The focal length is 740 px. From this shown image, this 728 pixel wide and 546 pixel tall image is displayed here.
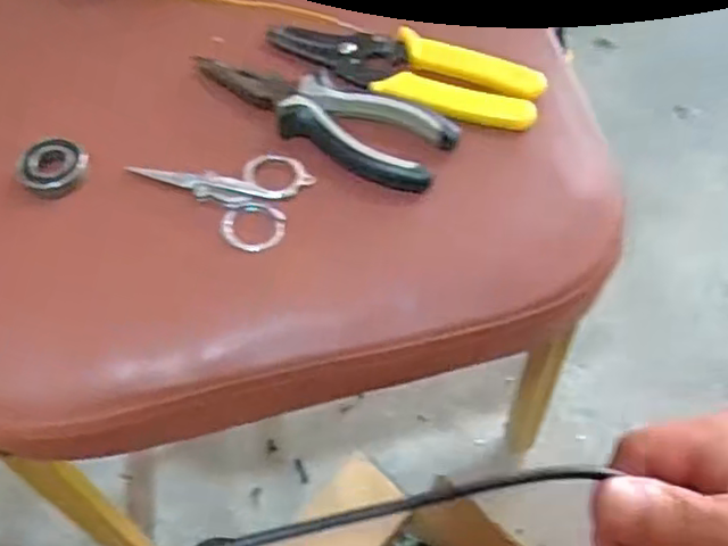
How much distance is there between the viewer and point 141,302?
0.38m

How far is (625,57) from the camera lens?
102.3 cm

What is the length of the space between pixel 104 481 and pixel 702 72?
2.917 feet

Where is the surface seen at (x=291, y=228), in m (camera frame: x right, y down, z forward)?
(-0.037, -0.023, 0.384)

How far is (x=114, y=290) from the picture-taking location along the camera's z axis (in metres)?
0.38

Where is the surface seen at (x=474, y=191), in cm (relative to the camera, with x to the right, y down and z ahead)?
(5.8, -4.3, 39.0)

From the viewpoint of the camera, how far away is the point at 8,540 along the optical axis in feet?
2.45

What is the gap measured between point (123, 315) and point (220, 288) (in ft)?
0.16

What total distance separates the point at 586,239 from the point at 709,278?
0.54m

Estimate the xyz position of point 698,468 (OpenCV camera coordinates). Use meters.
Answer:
(0.128, 0.074, 0.283)

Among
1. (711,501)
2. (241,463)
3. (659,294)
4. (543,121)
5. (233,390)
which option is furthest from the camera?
(659,294)

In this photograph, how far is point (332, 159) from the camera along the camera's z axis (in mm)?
398

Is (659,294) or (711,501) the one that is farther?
(659,294)

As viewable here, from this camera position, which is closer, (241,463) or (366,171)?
(366,171)

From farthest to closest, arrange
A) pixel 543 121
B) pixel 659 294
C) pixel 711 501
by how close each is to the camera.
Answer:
1. pixel 659 294
2. pixel 543 121
3. pixel 711 501

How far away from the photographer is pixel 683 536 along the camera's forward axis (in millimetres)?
258

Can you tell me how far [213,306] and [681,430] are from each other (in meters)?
0.22

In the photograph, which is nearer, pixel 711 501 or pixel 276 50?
pixel 711 501

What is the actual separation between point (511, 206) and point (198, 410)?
189mm

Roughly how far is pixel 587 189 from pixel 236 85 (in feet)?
0.66

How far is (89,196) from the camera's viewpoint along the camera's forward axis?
1.275 ft

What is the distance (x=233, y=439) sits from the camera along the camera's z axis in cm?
77.3

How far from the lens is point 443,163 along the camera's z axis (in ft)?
1.30
